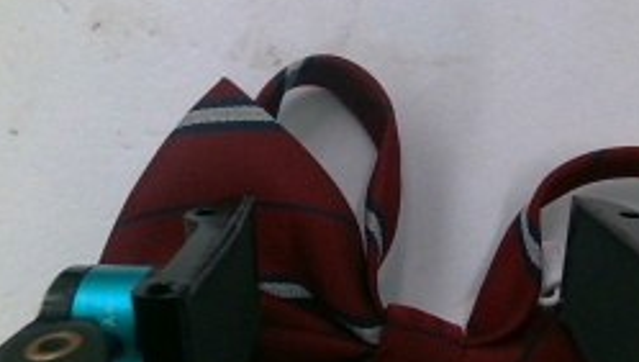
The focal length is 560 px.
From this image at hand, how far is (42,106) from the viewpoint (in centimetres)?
16.4

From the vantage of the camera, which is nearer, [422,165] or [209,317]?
[209,317]

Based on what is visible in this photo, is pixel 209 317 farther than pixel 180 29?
No

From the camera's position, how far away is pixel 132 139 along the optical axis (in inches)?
6.12

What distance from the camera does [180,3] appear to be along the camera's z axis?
0.535ft

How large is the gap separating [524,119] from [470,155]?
16 millimetres

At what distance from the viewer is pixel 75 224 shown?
15.3 centimetres

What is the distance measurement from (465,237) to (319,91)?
0.174 feet

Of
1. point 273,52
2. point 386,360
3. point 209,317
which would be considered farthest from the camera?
point 273,52

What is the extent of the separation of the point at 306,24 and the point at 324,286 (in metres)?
0.083

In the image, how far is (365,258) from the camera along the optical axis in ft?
0.333

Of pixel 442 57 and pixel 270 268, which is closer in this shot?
pixel 270 268

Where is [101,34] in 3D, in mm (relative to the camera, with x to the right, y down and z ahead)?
(-62, -42, 166)

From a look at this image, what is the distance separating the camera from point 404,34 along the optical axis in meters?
0.147

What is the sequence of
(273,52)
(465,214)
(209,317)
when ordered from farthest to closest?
(273,52) → (465,214) → (209,317)

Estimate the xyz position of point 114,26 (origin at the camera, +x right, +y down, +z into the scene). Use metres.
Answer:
(-0.058, -0.044, 0.166)

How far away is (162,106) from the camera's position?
0.512 ft

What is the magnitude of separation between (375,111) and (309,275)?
52 mm

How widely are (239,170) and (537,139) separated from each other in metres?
0.074

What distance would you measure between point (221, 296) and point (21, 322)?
99 millimetres

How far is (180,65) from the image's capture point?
0.158 meters

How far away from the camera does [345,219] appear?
3.90 inches

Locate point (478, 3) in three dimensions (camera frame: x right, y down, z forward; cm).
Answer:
(4.1, -4.6, 14.4)
